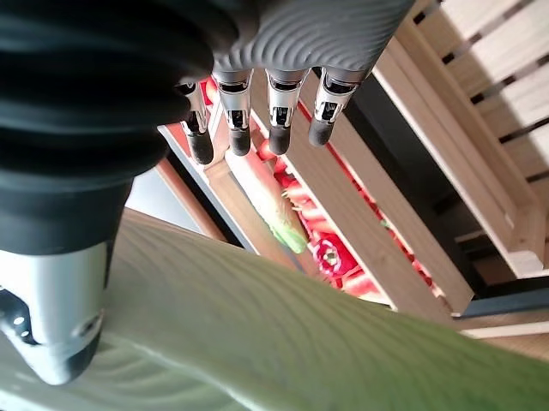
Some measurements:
- Would the surface at (345, 336) be more than 19 centimeters from the camera in this shot? (yes/no)
- No
- How far do you reckon the surface at (208, 385) is from the surface at (345, 336)?
- Straight line: 6.0 centimeters.
- Which is the closer of the two, the surface at (503, 179) or the surface at (208, 385)?
- The closer one is the surface at (208, 385).
- Under 3 centimeters from the camera, the surface at (135, 145)? (yes/no)
- No
